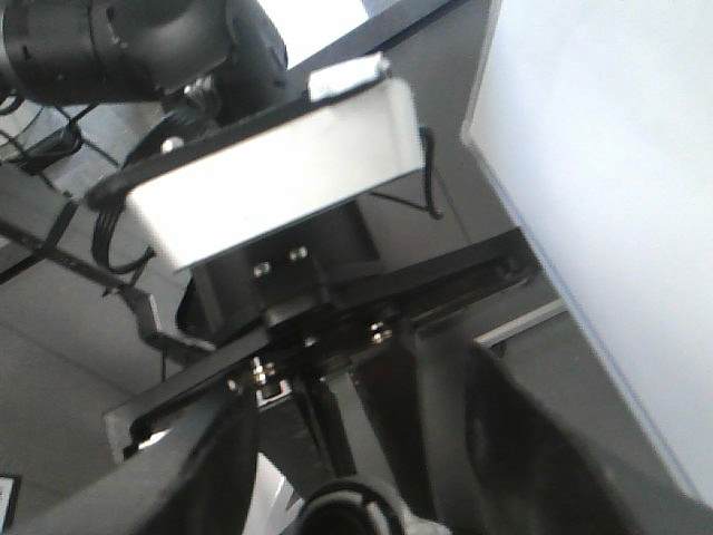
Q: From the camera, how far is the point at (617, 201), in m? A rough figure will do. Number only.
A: 0.48
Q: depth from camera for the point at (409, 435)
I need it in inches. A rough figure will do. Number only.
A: 7
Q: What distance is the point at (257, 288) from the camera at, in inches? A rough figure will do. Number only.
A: 7
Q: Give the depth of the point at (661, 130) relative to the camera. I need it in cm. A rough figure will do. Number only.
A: 43
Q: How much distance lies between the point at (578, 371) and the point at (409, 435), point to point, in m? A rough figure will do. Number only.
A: 1.14
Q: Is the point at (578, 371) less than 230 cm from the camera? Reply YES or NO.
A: YES
